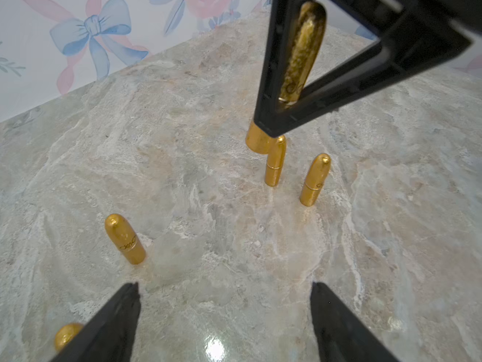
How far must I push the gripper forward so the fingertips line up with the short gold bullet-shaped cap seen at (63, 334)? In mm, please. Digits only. 26
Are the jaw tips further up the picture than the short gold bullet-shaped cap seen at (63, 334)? yes
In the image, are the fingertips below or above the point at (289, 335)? above
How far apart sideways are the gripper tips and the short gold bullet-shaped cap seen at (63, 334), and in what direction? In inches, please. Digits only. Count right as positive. -4.0
